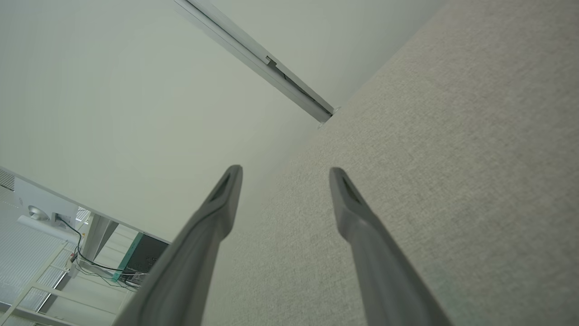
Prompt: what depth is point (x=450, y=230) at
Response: 14.7 centimeters.

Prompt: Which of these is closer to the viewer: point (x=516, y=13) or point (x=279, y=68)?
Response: Point (x=516, y=13).

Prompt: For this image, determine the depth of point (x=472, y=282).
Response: 12.5 centimeters.

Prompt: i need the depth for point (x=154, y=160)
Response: 85.6 centimeters.

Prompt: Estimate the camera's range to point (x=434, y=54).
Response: 26.3 centimeters.

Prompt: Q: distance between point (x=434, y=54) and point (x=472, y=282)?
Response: 25.3 centimeters.

